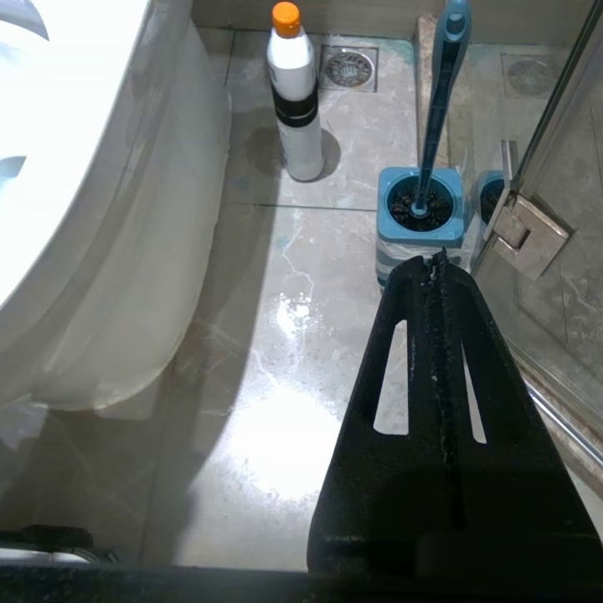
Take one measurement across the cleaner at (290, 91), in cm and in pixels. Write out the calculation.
True size ≈ 5.6 cm
Edges: (272, 93), (315, 89)
Size in the image = √((315 - 272)² + (93 - 89)²) = 43 px
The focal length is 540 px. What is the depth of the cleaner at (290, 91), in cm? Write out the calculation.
Depth = focal length × true size / size in the image = 540 × 5.6 / 43 = 70.3 cm
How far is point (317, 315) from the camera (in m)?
0.757
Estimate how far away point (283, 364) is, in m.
0.728
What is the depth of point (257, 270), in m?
0.778
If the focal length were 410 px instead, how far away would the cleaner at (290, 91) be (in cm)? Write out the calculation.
Depth = focal length × true size / size in the image = 410 × 5.6 / 43 = 53.4 cm
